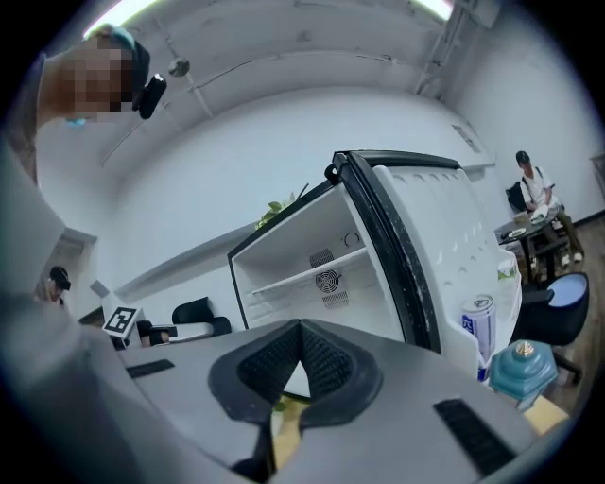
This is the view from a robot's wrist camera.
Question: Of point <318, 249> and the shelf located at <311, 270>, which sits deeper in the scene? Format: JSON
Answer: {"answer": "point <318, 249>"}

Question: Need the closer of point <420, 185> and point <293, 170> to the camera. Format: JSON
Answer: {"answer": "point <420, 185>"}

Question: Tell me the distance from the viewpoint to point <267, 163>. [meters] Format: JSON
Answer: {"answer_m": 0.920}

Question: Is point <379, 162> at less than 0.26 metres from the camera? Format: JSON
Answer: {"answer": true}

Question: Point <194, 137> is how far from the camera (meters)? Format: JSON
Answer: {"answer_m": 1.061}

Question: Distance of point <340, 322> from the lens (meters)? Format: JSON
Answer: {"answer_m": 0.421}

